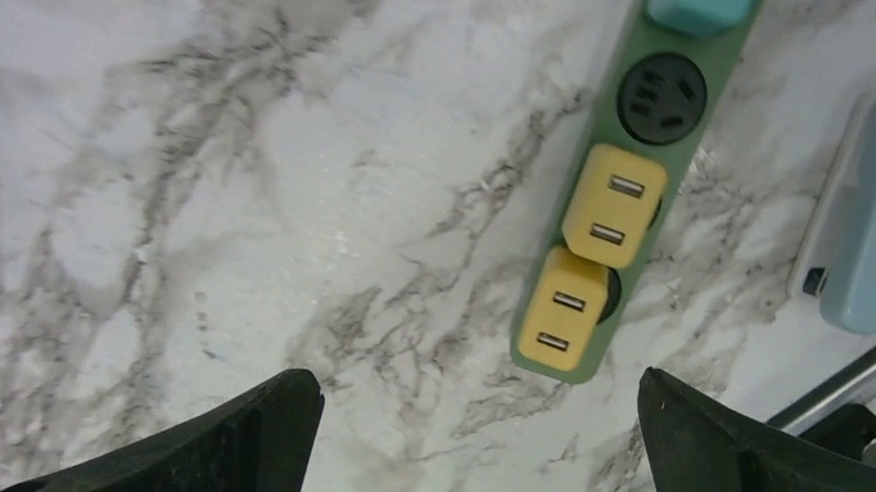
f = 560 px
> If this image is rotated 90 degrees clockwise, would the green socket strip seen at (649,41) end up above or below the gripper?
Below
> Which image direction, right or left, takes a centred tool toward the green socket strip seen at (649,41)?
Right
